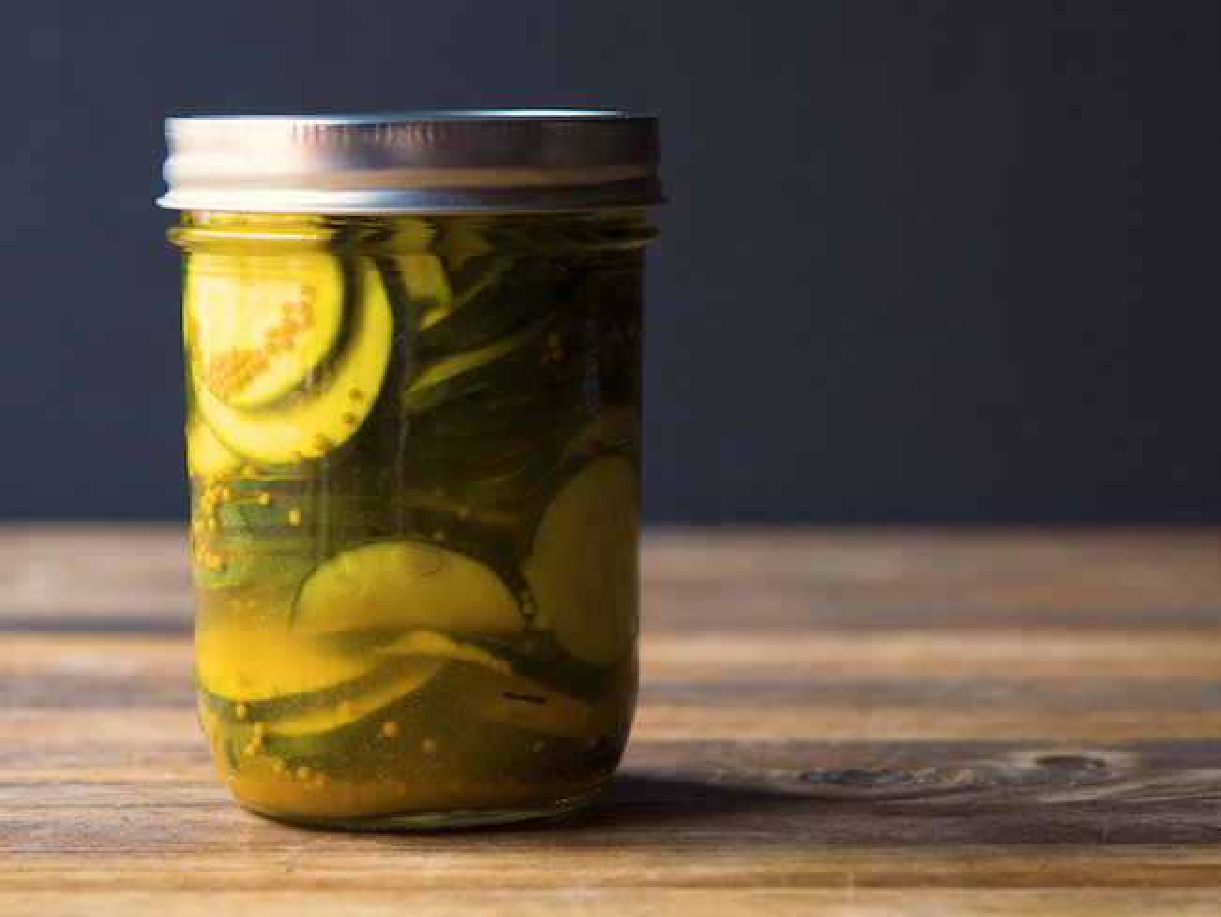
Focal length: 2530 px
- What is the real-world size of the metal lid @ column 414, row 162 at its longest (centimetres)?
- about 8.6cm
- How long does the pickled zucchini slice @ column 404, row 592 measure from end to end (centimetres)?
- about 3.9cm
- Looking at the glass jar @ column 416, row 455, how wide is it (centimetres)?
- about 8.0cm
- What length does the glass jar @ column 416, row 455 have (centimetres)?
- about 12.6cm
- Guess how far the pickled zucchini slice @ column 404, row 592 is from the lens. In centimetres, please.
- about 45.0cm
